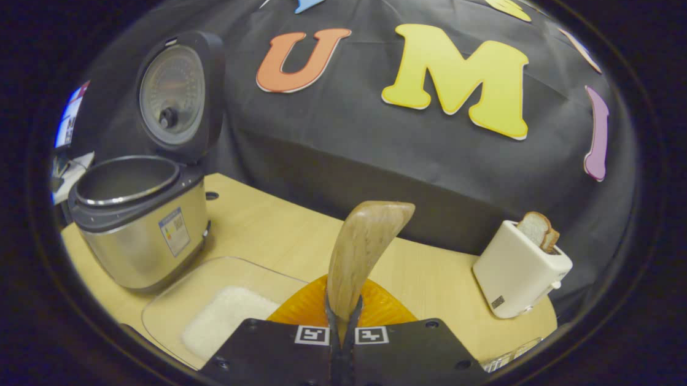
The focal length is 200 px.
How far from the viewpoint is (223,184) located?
2.056ft

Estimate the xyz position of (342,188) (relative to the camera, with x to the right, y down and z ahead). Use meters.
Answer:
(-0.001, -0.014, 0.546)

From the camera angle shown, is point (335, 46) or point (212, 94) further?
point (335, 46)

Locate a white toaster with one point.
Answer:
[517, 271]

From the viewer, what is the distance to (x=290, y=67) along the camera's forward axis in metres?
0.518

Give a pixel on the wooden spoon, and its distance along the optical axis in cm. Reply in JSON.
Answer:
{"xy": [362, 250], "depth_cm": 8.8}

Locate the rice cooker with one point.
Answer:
(140, 231)

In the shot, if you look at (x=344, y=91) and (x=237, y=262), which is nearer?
(x=237, y=262)

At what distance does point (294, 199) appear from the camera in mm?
632

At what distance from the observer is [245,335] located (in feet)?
0.177

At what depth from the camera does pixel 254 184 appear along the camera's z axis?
689 mm

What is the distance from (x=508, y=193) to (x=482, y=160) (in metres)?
0.113

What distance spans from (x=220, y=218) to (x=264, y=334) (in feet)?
1.446

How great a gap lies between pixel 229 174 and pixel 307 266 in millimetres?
625

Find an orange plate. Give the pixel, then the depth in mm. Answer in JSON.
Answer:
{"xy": [382, 306], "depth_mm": 92}

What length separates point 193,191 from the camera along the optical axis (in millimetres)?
207

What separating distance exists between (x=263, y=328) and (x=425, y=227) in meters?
0.496

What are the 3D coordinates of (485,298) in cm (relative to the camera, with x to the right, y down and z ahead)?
(29.8, 24.2, 28.1)

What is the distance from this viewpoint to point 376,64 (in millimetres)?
421

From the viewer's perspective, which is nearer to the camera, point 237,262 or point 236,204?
point 237,262

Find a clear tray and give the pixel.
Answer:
(170, 305)

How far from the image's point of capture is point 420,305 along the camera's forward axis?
0.885ft

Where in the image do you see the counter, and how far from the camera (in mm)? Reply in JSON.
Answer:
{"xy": [269, 225], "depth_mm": 446}
